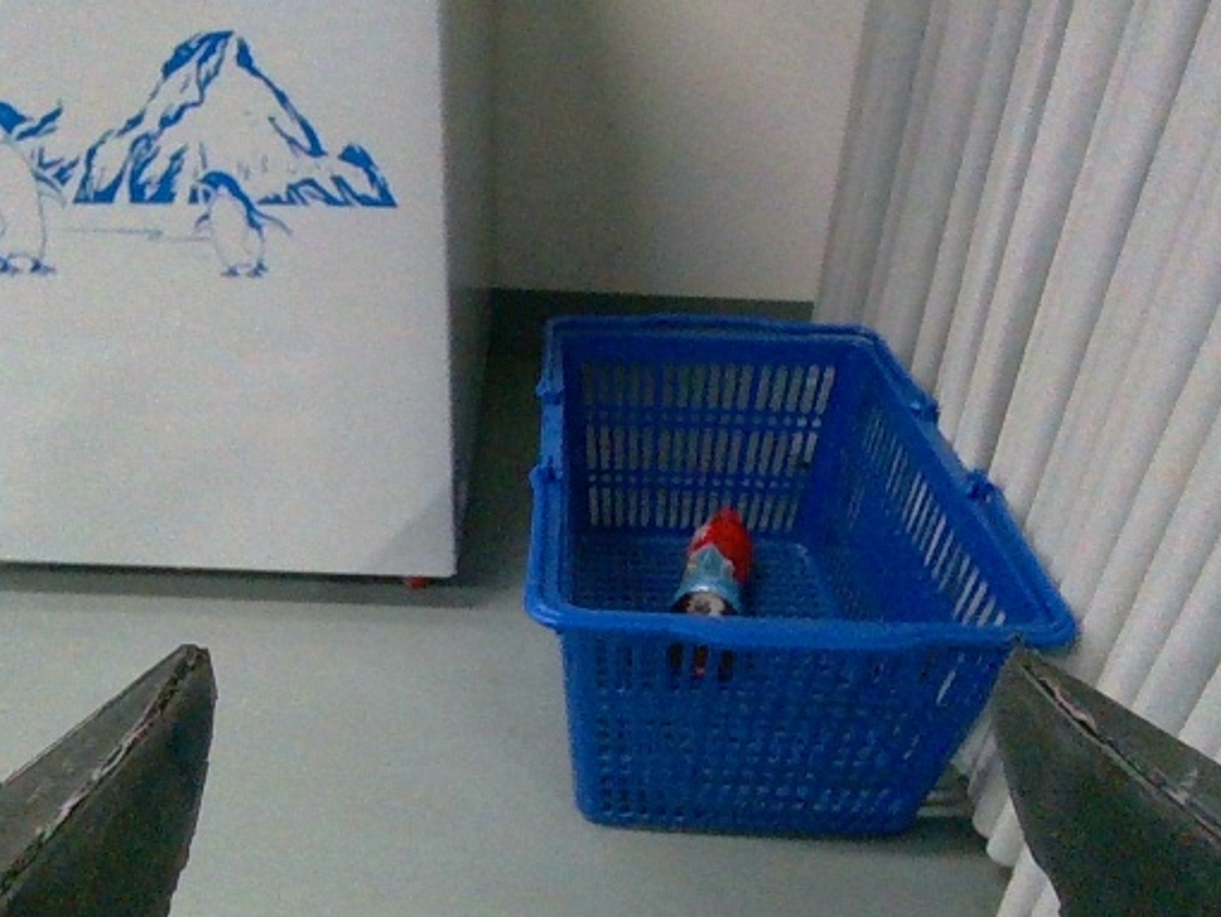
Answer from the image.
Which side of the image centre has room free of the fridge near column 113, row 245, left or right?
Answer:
right
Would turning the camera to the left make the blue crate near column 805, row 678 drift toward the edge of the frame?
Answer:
yes
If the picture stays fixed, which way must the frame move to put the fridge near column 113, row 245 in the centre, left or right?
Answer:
left
